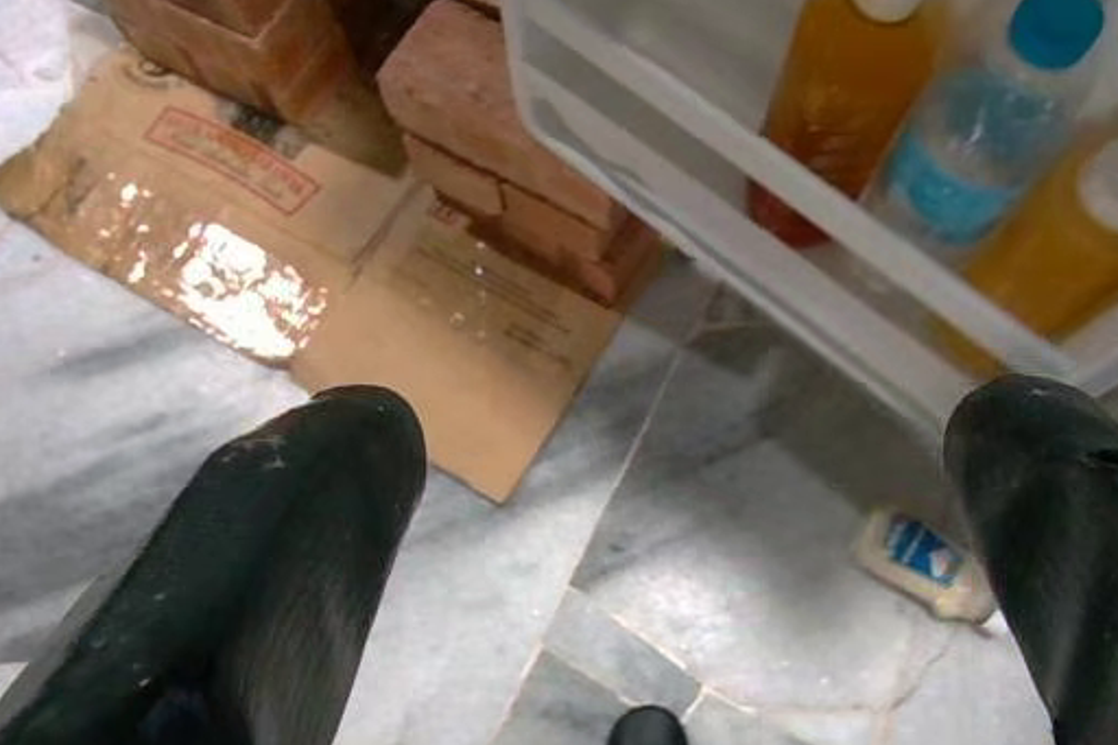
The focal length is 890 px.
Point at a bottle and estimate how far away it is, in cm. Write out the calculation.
Position in the image: (863, 49)
Opposite edges: (799, 18), (920, 88)
Apparent size = √((920 - 799)² + (88 - 18)²) = 140 px
Actual size ≈ 6.0 cm
Distance = focal length · actual size / apparent size = 890 · 6.0 / 140 = 38.1 cm
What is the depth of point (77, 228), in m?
0.818
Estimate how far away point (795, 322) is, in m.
0.478
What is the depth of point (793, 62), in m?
0.393
